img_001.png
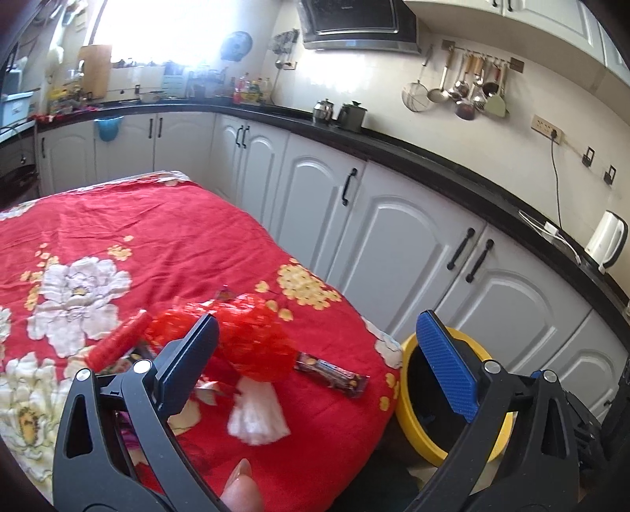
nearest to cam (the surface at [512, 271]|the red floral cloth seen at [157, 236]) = red floral cloth seen at [157, 236]
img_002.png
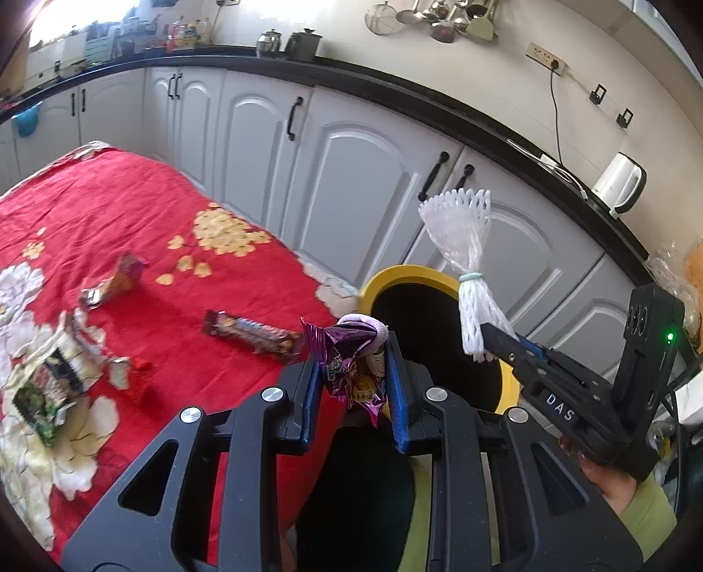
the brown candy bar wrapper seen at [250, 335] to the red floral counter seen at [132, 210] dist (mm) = 238
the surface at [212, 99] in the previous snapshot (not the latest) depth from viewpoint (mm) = 1484
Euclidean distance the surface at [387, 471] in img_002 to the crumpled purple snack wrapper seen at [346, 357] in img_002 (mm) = 223
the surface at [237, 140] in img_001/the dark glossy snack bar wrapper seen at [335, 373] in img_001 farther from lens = surface at [237, 140] in img_001
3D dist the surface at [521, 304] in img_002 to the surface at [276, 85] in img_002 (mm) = 863
